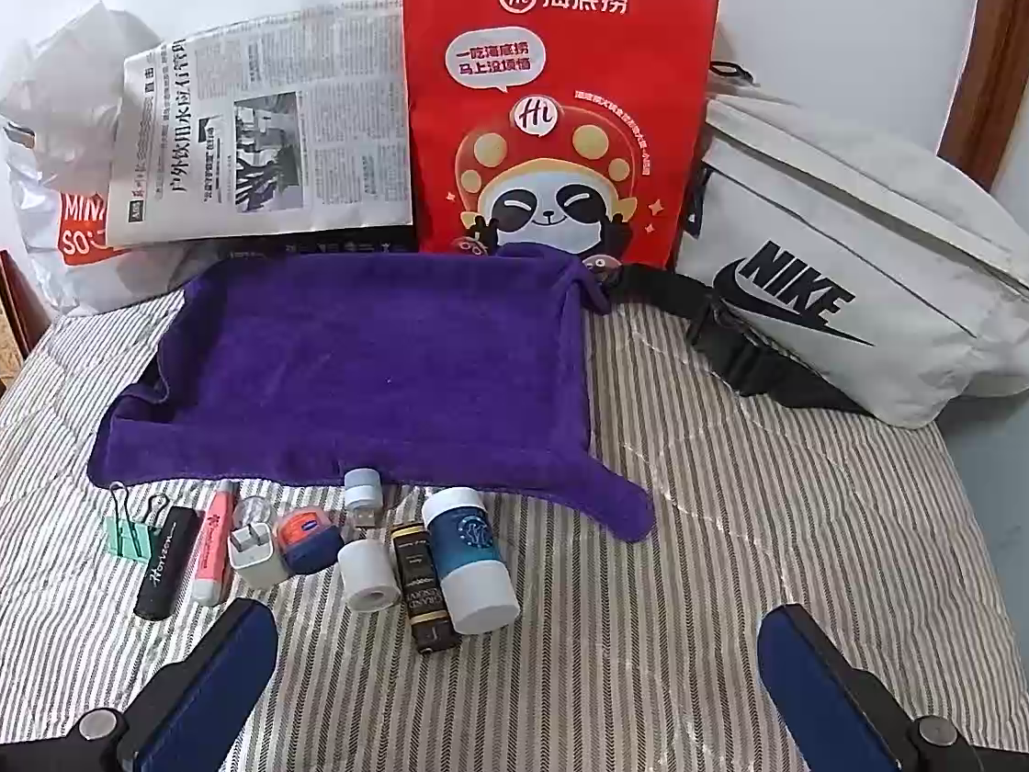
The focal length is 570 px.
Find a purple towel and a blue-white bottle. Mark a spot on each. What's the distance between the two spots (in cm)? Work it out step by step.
Purple towel: pixel (369, 370), depth ~ 41.2 cm
Blue-white bottle: pixel (472, 561), depth ~ 28.4 cm
Offset across the image ~ 14.3 cm
Depth offset = 41.2 - 28.4 = 12.8 cm
Distance = sqrt(offset across the image**2 + depth offset**2) = sqrt(14.3**2 + 12.8**2) = 19.2 cm
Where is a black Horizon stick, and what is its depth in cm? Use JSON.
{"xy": [169, 563], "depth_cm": 30.0}
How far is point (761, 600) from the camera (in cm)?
30.3
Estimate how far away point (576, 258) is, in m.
0.440
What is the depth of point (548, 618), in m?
0.299
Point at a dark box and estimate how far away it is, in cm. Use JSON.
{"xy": [426, 586], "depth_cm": 30.0}
